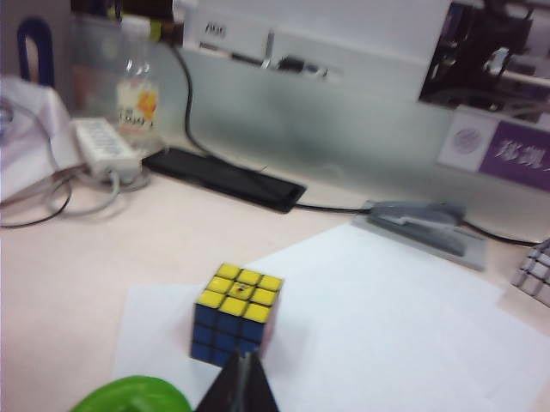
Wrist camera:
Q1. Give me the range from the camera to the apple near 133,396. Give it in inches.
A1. 8.3

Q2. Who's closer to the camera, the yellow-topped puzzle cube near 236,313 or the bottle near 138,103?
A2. yellow-topped puzzle cube

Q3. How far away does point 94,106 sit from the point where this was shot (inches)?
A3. 30.4

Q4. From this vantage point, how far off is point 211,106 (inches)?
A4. 27.4

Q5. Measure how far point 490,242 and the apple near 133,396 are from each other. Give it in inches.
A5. 21.1

